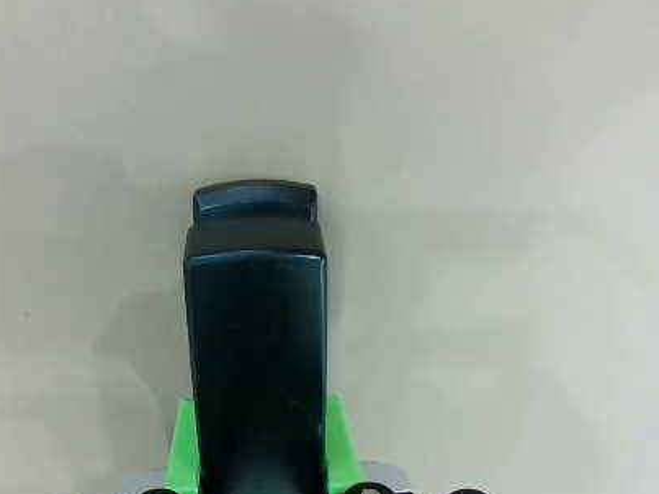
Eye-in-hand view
(1) Give me the range from the camera to the stapler at pixel (254,357).
Solution: 0.107 metres.
(2) I'd like to know the distance between the point at (164,120) and the stapler at pixel (254,357).
Solution: About 0.076 metres, straight-line.
(3) So how far away from us is the point at (519,148) in this picture?
Solution: About 0.168 metres.
(4) Based on this photo, what's the distance between the point at (49,354) and the point at (349,5)?
Solution: Straight line: 0.130 metres.
